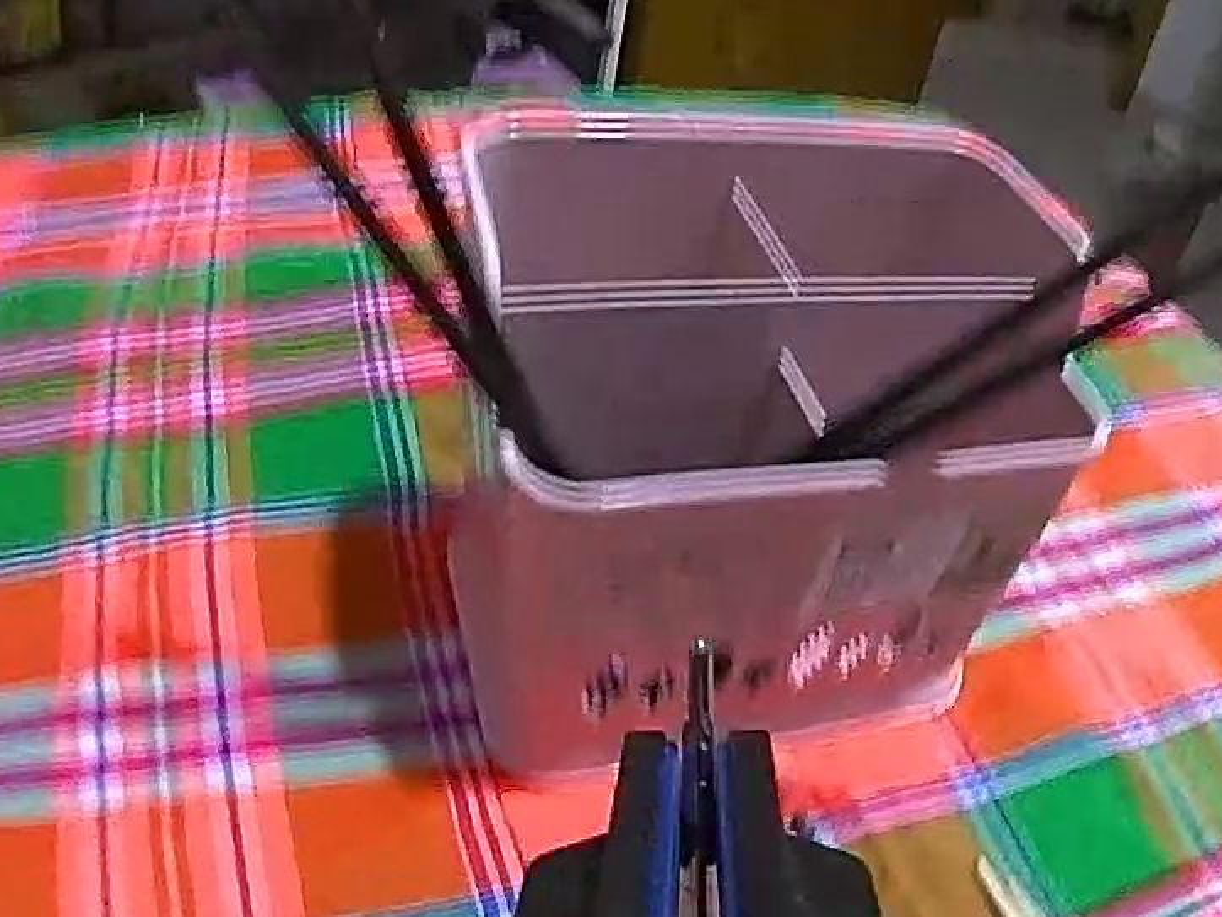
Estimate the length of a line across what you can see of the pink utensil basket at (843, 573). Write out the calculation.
Real size ≈ 16.4 cm
Opposite edges: (771, 729), (789, 121)
Size in pixels = sqrt((789 - 771)^2 + (729 - 121)^2) = 608 px
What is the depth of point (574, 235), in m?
0.255
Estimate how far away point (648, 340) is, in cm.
22.9
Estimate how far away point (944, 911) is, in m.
0.259
